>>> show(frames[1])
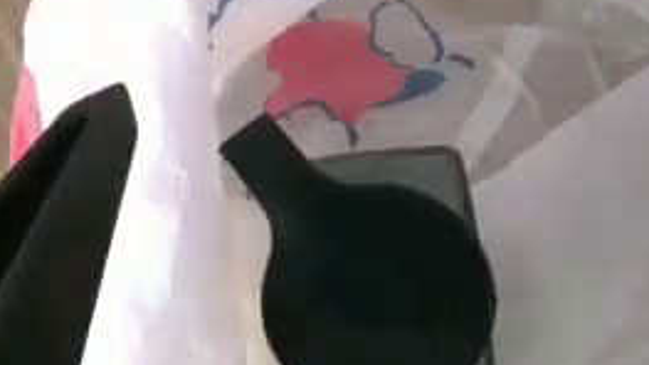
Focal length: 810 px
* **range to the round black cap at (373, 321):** 0.089 metres
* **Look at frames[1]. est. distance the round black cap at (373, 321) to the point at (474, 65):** 0.183 metres
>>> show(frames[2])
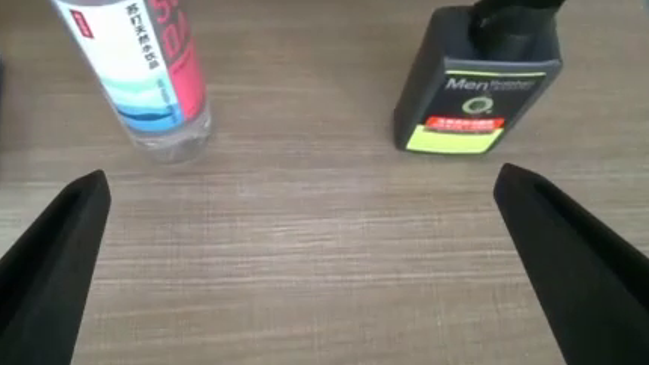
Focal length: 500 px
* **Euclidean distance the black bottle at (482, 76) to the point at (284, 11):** 0.196 metres
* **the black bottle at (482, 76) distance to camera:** 0.246 metres
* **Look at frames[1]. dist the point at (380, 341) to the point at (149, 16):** 0.081 metres
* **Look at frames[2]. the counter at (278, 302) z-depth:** 0.295 metres
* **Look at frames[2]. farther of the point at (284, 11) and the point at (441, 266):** the point at (284, 11)
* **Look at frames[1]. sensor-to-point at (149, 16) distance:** 0.144 metres
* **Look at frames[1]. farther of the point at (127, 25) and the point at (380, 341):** the point at (127, 25)
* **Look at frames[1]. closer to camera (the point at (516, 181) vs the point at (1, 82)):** the point at (516, 181)
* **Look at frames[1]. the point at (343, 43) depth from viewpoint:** 0.267 metres
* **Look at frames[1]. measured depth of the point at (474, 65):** 0.258 metres
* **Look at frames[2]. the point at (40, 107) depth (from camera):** 0.335 metres
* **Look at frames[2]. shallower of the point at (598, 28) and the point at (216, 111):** the point at (216, 111)
